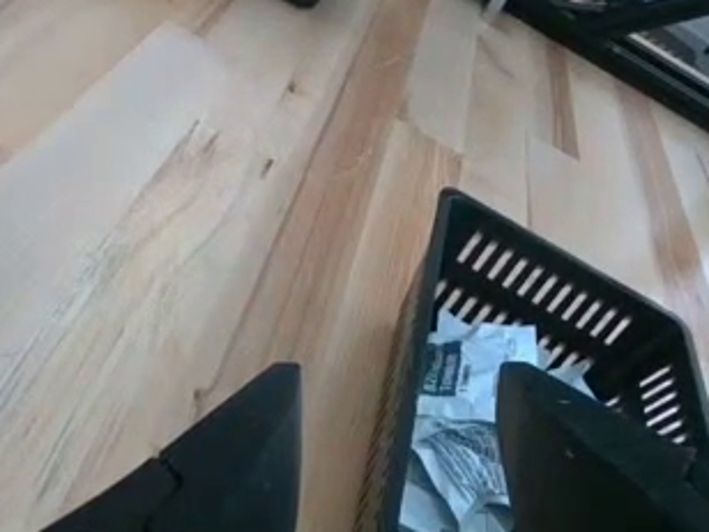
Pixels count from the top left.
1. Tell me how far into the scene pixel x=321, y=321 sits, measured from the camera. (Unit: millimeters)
281 mm
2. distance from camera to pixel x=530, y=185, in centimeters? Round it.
44 cm
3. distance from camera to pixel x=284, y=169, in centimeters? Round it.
34 cm
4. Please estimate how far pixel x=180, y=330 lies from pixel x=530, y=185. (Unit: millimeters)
265 mm
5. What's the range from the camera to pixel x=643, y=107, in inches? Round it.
26 in
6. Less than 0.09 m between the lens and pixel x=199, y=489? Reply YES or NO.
YES
